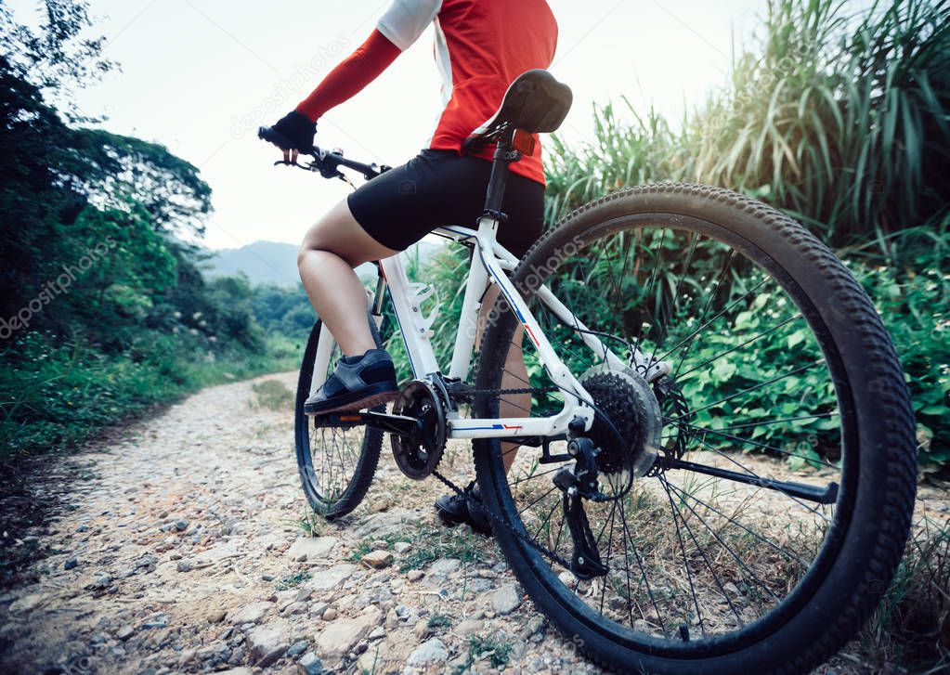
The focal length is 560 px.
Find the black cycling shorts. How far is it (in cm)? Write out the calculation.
Location: (446, 201)
Edge pixels: (348, 198), (542, 203)
Size in the image = sqrt((542 - 348)^2 + (203 - 198)^2) = 194 px
Physical size ≈ 35.3 cm
Depth = focal length * physical size / size in the image = 560 * 35.3 / 194 = 101.9 cm
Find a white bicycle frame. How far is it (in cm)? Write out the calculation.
Location: (467, 327)
Edge pixels: (370, 298), (667, 372)
Size in the image = sqrt((667 - 370)^2 + (372 - 298)^2) = 306 px
Physical size ≈ 55.3 cm
Depth = focal length * physical size / size in the image = 560 * 55.3 / 306 = 101.2 cm
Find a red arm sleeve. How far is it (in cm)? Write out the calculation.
Location: (350, 76)
Edge pixels: (303, 114), (390, 42)
Size in the image = sqrt((390 - 303)^2 + (114 - 42)^2) = 113 px
Physical size ≈ 21.5 cm
Depth = focal length * physical size / size in the image = 560 * 21.5 / 113 = 106.5 cm
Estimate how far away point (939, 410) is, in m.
1.26
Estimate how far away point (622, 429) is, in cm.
81.6
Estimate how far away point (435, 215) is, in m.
1.02
